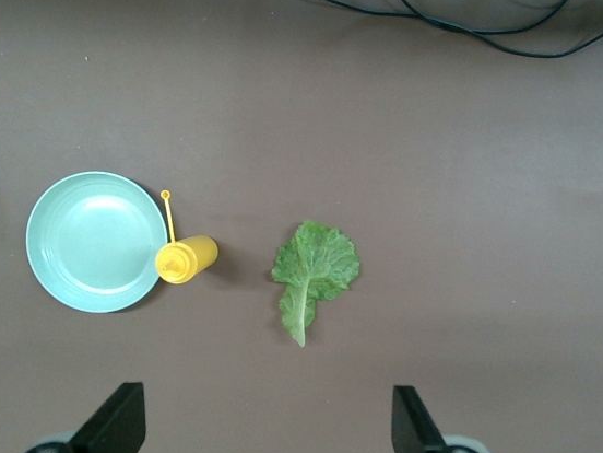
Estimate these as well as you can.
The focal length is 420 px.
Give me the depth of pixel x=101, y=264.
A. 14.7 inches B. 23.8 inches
B
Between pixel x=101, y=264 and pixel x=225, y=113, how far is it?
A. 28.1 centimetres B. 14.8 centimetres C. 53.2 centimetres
A
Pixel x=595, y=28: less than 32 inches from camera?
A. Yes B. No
A
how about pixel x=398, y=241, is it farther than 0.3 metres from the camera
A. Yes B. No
A
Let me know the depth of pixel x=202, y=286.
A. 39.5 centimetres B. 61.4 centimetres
B
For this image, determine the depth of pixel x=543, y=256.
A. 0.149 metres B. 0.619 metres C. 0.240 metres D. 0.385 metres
B
